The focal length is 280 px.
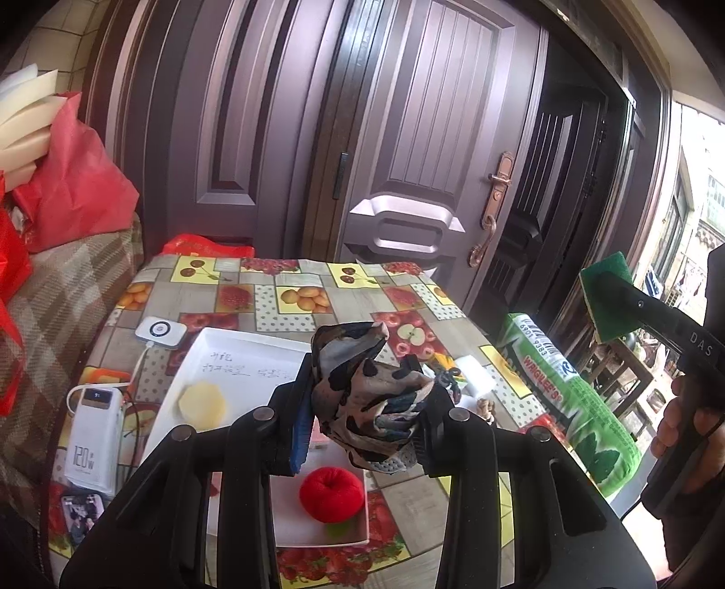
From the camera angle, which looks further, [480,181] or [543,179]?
[543,179]

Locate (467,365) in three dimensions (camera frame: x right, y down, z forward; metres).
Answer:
(0.216, 0.138, 0.514)

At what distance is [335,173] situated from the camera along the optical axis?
0.760 m

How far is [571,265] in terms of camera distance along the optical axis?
147.3 centimetres

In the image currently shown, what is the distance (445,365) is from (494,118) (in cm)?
101.6

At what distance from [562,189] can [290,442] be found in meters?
2.050

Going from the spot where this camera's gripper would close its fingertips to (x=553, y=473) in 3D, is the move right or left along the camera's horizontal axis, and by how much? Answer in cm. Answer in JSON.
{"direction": "right", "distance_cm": 5.1}

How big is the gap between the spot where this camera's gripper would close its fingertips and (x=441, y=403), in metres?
0.054

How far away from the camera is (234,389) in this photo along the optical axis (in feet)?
1.222

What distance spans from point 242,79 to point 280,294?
703mm

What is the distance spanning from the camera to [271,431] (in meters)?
0.067

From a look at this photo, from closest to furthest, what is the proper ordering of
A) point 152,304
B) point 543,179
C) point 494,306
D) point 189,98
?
point 152,304 < point 189,98 < point 543,179 < point 494,306

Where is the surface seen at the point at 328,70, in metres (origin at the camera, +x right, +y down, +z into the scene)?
(-0.091, -0.692, 0.642)

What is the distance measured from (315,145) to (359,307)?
49.1cm

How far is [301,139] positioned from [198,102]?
1.256ft

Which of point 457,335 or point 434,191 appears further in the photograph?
point 434,191

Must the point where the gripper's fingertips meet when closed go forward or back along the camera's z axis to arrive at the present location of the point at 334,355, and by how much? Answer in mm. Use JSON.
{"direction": "back", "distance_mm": 42}

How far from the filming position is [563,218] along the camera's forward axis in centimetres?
142.5

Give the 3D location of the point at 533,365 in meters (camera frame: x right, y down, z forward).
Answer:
(0.514, 0.204, 0.686)

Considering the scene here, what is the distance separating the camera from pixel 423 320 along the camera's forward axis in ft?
2.139

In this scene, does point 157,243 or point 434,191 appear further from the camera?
point 434,191

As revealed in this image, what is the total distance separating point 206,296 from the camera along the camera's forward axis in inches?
21.12

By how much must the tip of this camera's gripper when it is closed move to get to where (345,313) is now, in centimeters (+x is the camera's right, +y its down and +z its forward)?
(-2.9, 0.3, 48.7)

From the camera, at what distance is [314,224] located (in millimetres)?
833

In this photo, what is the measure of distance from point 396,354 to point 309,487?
0.335 m

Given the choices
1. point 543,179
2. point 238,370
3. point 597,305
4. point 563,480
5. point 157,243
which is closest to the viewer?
point 563,480

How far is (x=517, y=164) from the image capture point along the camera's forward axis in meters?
0.994
